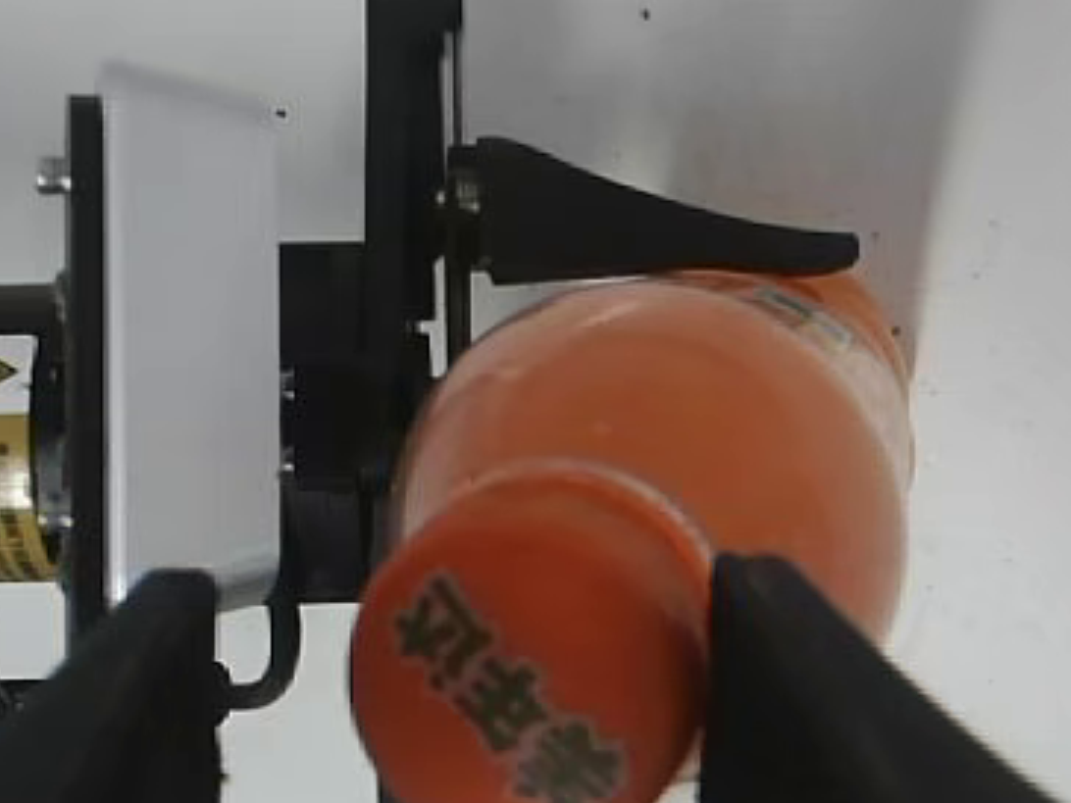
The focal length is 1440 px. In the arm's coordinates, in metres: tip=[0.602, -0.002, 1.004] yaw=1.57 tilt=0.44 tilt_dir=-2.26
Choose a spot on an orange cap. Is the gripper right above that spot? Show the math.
Orange cap: at (534, 627)
Spot straight below the gripper: (463, 673)
Error right in the picture ≈ 0.007 m
Error up in the picture ≈ 0.006 m
Picture right, in the arm's axes = (cos(yaw), sin(yaw)) = (cos(1.57), sin(1.57)) = (0.001, 1.000)
Picture up, in the arm's axes = (-sin(yaw), cos(yaw)) = (-1.000, 0.001)
Move = error right · picture right + error up · picture up = 0.007 · (0.001, 1.000) + 0.006 · (-1.000, 0.001) = (-0.006, 0.007) m
Target = tip + move = (0.602, -0.002) + (-0.006, 0.007) = (0.596, 0.005) m
Distance to move = √((-0.006)² + 0.007²) = 0.009 m
Lined up (within 0.02 m)? 0.009 < 0.02, so yes
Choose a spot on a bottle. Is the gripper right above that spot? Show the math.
Bottle: at (642, 427)
Spot straight below the gripper: (463, 673)
Error right in the picture ≈ 0.008 m
Error up in the picture ≈ 0.016 m
Picture right, in the arm's axes = (cos(yaw), sin(yaw)) = (cos(1.57), sin(1.57)) = (0.001, 1.000)
Picture up, in the arm's axes = (-sin(yaw), cos(yaw)) = (-1.000, 0.001)
Move = error right · picture right + error up · picture up = 0.008 · (0.001, 1.000) + 0.016 · (-1.000, 0.001) = (-0.016, 0.008) m
Target = tip + move = (0.602, -0.002) + (-0.016, 0.008) = (0.586, 0.006) m
Distance to move = √((-0.016)² + 0.008²) = 0.018 m
Lined up (within 0.02 m)? 0.018 < 0.02, so yes
